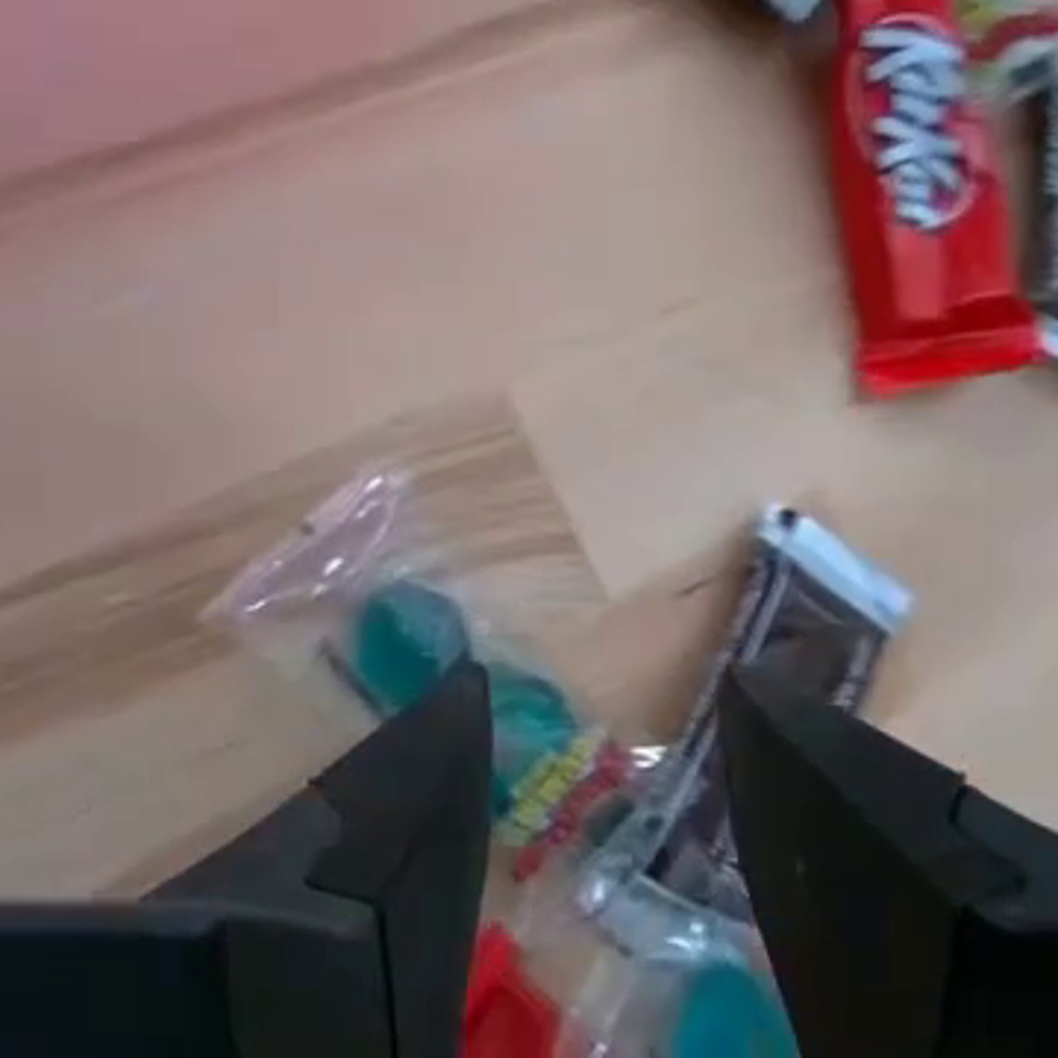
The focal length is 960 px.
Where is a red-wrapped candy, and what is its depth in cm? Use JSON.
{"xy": [947, 318], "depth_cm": 18.0}
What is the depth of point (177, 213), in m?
0.149
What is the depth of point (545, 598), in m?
0.159
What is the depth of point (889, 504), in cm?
18.2
